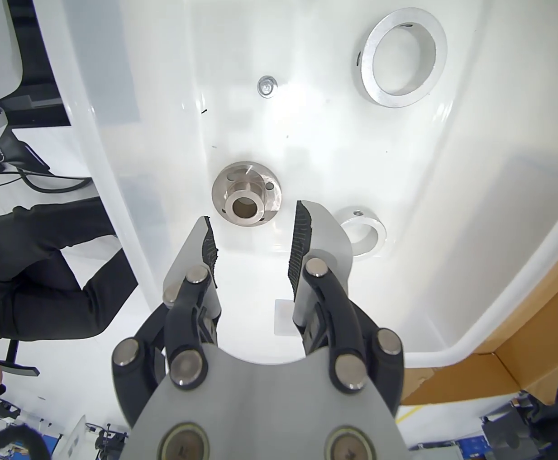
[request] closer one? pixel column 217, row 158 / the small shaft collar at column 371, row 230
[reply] Pixel column 217, row 158
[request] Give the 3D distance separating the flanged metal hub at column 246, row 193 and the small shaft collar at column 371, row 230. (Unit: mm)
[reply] About 121 mm
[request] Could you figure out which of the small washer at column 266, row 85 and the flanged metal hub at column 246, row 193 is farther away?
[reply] The flanged metal hub
